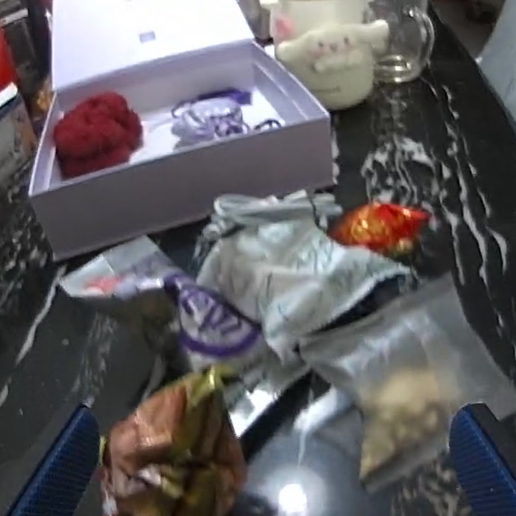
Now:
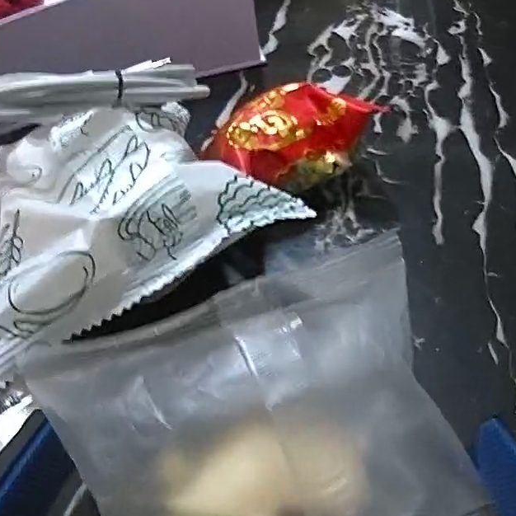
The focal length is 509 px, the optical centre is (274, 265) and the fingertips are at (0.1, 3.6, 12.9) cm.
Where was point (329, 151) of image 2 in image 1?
[401, 238]
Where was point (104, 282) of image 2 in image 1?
[323, 306]
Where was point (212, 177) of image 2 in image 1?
[363, 254]
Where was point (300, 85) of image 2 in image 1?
[377, 203]
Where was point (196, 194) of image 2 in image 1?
[359, 262]
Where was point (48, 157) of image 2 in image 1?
[266, 245]
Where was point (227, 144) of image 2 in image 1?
[352, 237]
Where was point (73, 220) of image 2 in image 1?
[307, 276]
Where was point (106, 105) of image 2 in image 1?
[304, 218]
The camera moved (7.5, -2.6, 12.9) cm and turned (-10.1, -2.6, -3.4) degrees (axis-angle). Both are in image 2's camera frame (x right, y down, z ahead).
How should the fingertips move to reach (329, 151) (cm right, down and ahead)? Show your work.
Same point in image 1: (401, 238)
Lens distortion: small
Without the rotation = (401, 238) rotated by (10.1, 2.6, 3.4) degrees = (433, 154)
Parallax in x = 433 - 329 = 104 px
Pixels from centre = 433 - 274 = 159 px
Depth = (focal length * move right - pixels from centre * move ahead) / parallax = (509 * 7.5 - 159 * 12.9) / 104 = (3817.5 - 2051.1) / 104 = 1766.4 / 104 = 17.0 cm
Right of the camera = (x - centre x) * depth / focal length = (329 - 274) * 17.0 / 509 = 1.8 cm
Down from the camera = (y - centre y) * depth / focal length = (151 - 265) * 17.0 / 509 = -3.8 cm
Offset = (right, down, depth) - fingertips = (1.8, -3.8, 17.0) - (0.1, 3.6, 12.9) = (1.7, -7.4, 4.1) cm
Between the fingers? no
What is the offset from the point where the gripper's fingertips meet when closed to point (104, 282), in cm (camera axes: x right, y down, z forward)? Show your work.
Same point in image 1: (323, 306)
Lens distortion: small
Without the rotation = (323, 306) rotated by (10.1, 2.6, 3.4) degrees = (347, 220)
Parallax in x = 347 - 104 = 243 px
Pixels from centre = 347 - 274 = 73 px
Depth = (focal length * move right - pixels from centre * move ahead) / parallax = (509 * 7.5 - 73 * 12.9) / 243 = (3817.5 - 941.7) / 243 = 2875.8 / 243 = 11.8 cm
Right of the camera ~ -4.2 cm
Down from the camera ~ 0.4 cm
Offset = (right, down, depth) - fingertips = (-4.2, 0.4, 11.8) - (0.1, 3.6, 12.9) = (-4.3, -3.2, -1.1) cm
Between the fingers? no
